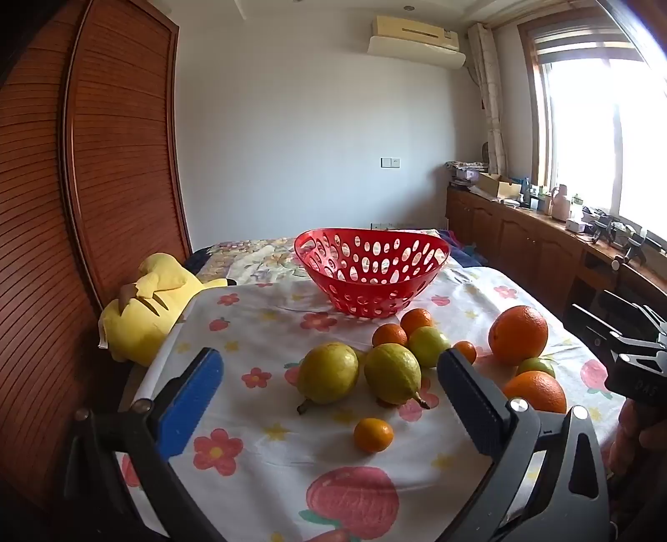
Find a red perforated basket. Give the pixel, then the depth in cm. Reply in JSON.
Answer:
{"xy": [372, 272], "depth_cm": 49.0}

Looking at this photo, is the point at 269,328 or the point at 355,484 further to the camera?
the point at 269,328

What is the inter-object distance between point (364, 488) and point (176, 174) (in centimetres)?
138.1

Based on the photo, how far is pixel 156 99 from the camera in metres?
0.733

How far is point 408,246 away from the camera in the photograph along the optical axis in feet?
1.515

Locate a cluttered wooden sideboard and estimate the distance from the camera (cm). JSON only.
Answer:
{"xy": [542, 233], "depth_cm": 108.9}

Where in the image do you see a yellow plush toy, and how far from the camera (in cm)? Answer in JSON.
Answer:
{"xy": [145, 308], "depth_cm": 49.6}

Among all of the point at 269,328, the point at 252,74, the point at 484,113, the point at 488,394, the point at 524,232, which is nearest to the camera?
the point at 488,394

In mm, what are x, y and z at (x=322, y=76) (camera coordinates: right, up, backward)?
(-69, 1641, -1623)

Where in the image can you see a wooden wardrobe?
[104,167]

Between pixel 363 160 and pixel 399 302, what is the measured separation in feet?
6.370

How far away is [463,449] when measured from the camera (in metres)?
0.179

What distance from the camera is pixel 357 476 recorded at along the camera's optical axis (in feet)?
0.558

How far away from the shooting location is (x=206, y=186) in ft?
6.425

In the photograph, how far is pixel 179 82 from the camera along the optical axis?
1463 millimetres

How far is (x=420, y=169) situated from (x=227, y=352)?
7.319 feet

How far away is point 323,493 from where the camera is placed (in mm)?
156

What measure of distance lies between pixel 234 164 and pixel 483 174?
203.7 cm

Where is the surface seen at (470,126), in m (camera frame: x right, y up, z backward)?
(1.310, 1.423, -1.851)

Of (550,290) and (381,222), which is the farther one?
(381,222)

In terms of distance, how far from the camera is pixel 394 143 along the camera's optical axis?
1.933m
